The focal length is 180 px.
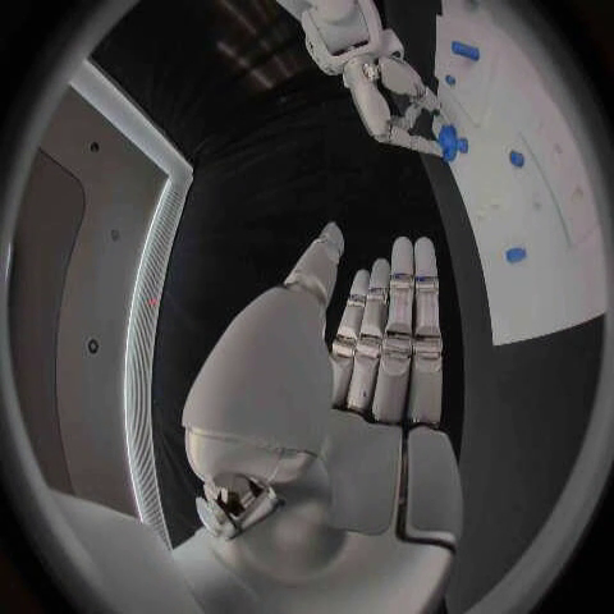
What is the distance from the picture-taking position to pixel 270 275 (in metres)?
0.846

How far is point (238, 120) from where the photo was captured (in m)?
1.206

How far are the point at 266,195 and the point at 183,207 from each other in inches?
38.87

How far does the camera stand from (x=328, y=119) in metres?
1.038

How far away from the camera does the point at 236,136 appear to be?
51.40 inches

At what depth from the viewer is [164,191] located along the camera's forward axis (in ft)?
3.775

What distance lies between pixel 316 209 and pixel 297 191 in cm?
18.0

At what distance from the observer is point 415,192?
2.354 feet

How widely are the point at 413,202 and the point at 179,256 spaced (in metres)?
1.563

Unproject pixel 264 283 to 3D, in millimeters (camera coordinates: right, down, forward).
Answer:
(-224, -101, 846)

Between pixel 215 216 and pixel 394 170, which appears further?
pixel 215 216

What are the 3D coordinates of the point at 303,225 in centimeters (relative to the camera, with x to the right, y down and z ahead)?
(-3.2, -33.8, 86.2)

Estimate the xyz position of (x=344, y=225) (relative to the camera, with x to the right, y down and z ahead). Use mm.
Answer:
(162, -314, 792)

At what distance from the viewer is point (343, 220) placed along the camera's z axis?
802mm

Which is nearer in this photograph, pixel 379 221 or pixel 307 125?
pixel 379 221

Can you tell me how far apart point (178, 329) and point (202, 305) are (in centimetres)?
24.6

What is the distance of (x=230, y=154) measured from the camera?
1.296 m

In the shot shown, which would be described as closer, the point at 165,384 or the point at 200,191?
the point at 165,384

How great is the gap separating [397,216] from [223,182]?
1.295 meters

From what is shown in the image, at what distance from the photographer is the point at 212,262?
3.239 ft

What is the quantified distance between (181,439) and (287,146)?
168.6 cm
